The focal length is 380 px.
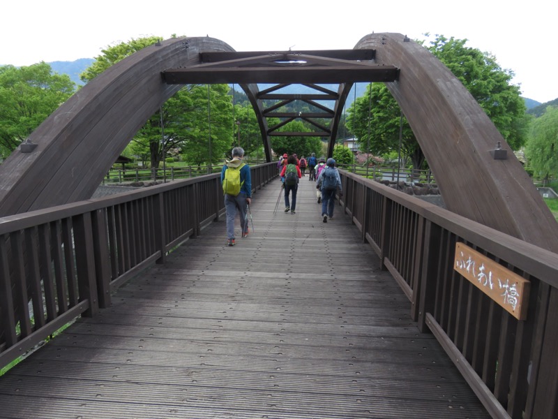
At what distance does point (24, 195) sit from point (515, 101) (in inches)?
1173

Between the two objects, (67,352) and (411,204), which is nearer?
(67,352)

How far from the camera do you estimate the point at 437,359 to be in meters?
2.51

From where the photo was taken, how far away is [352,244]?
5.89 m

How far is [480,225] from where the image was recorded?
2.23 m

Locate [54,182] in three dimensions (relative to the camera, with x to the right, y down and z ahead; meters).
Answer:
(-2.53, -0.30, 4.27)

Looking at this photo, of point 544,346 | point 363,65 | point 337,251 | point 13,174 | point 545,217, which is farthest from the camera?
point 363,65

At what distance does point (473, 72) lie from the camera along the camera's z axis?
24547 millimetres

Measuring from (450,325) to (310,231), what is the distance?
4596 mm

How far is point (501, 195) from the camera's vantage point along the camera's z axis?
333 centimetres

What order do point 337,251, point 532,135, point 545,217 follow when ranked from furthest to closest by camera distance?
point 532,135, point 337,251, point 545,217

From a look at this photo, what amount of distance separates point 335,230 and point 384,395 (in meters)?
4.99

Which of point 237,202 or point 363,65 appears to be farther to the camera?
point 363,65

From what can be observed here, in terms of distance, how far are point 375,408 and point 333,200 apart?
20.9 ft

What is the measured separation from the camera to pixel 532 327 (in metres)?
1.57

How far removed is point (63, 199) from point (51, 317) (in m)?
2.30

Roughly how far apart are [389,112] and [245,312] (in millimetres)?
26962

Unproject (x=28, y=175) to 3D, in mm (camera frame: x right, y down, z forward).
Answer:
(-2526, -341, 3814)

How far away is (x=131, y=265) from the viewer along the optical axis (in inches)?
151

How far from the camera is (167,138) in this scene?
25.5 metres

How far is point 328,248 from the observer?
5676 mm

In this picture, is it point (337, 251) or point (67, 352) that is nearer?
point (67, 352)

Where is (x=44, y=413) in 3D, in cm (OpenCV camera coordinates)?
(-120, 105, 195)
